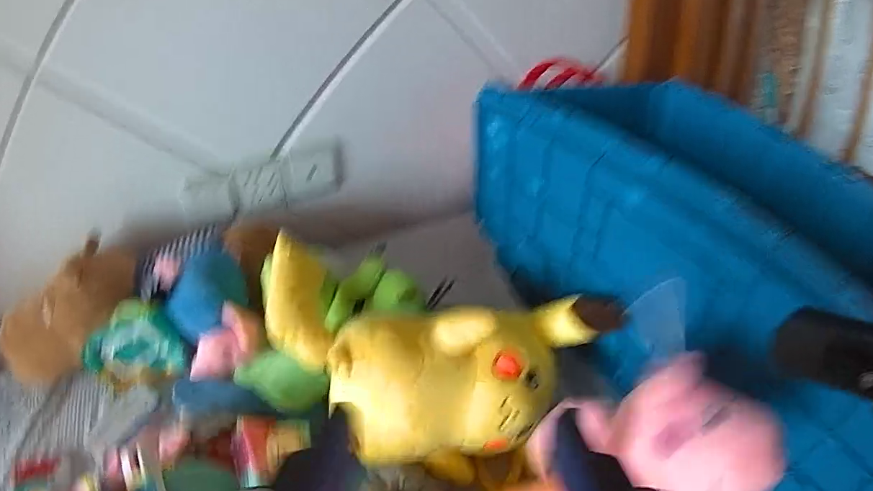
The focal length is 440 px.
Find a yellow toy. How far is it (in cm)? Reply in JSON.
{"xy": [439, 387], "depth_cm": 35.7}
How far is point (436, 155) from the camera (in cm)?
78.4
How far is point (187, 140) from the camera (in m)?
0.543
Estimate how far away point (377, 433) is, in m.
0.361
